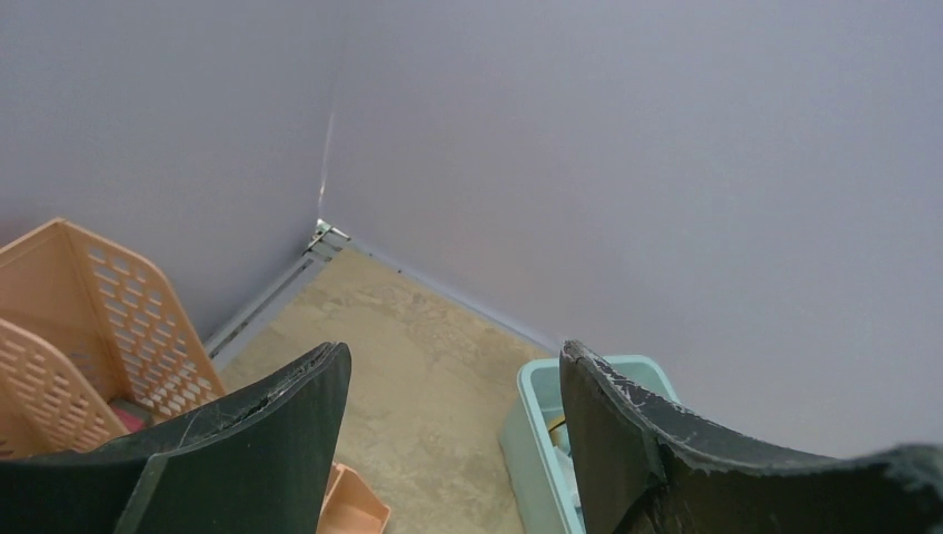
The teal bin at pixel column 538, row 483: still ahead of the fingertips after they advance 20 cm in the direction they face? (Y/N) N
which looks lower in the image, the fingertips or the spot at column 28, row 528 The spot at column 28, row 528 is lower in the image.
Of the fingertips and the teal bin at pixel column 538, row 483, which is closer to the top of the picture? The fingertips are nearer the top of the picture than the teal bin at pixel column 538, row 483.
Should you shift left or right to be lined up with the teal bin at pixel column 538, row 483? Right, I think.
